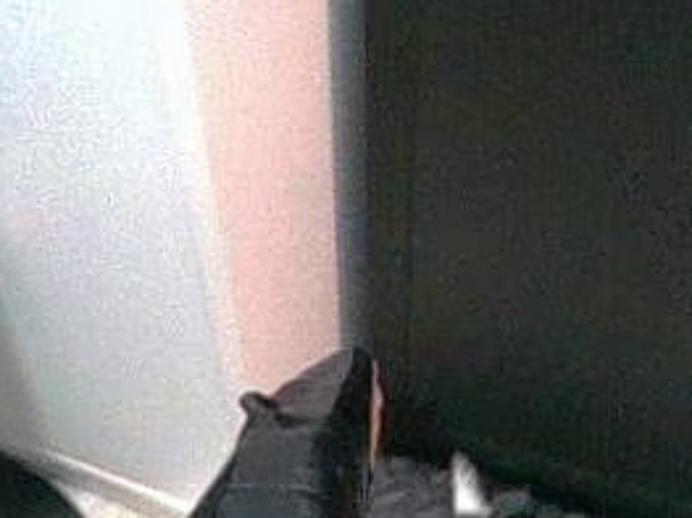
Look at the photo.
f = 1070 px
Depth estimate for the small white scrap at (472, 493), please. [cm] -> 81.2 cm
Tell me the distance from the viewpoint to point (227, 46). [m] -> 0.472 m
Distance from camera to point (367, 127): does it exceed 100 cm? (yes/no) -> no
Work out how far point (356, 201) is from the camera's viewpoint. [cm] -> 67.0 cm
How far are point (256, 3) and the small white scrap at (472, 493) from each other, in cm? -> 45.7 cm
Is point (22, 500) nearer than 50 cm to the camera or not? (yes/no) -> no
